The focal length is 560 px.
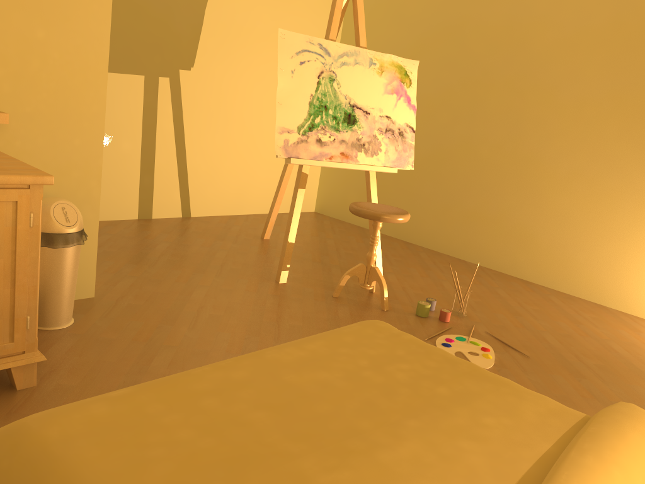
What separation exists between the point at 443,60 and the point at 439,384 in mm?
3846

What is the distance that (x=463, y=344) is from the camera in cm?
282

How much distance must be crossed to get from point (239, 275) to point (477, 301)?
152 cm

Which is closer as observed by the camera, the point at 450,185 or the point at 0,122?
the point at 0,122

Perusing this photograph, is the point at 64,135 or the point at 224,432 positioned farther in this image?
the point at 64,135

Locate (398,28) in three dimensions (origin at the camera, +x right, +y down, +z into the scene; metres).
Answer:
(0.67, -1.89, 4.95)

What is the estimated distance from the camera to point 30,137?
2298mm

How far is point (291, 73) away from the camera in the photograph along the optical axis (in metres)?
3.20

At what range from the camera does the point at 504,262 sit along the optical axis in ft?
14.5

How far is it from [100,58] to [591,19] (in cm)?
327

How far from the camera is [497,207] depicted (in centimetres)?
444

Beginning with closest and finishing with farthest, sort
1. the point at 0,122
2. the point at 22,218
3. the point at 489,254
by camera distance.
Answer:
1. the point at 22,218
2. the point at 0,122
3. the point at 489,254

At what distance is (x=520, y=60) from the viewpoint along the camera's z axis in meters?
4.23

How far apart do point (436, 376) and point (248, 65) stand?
3.85 meters

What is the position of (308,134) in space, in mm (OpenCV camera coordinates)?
(-80, -632, 3287)

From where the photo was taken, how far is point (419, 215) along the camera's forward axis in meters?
4.94

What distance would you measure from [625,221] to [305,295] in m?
2.31

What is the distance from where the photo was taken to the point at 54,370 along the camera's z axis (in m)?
2.00

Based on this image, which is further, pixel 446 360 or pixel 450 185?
pixel 450 185

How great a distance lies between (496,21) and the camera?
434 centimetres

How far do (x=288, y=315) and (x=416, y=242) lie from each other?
2.38 metres

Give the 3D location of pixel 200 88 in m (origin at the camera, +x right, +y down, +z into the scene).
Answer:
(-0.97, -1.22, 4.43)

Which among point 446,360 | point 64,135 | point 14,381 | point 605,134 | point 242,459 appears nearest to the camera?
point 242,459
